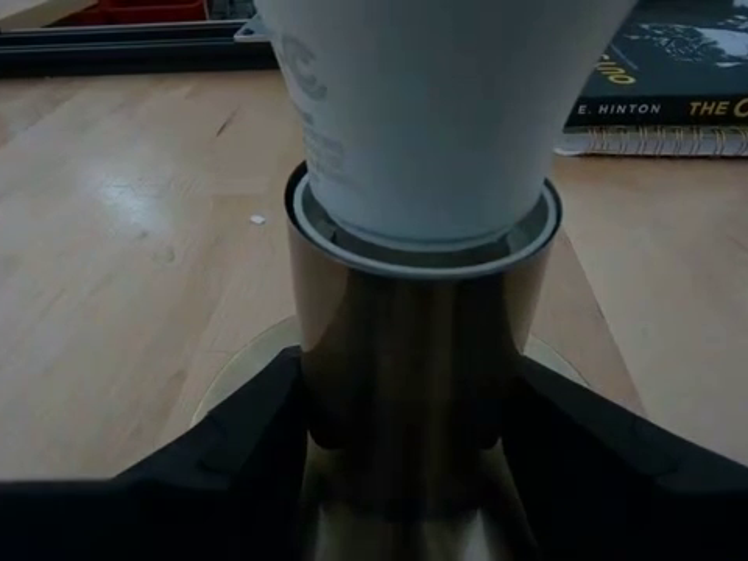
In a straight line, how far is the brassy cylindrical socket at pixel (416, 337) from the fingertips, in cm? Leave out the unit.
4.2
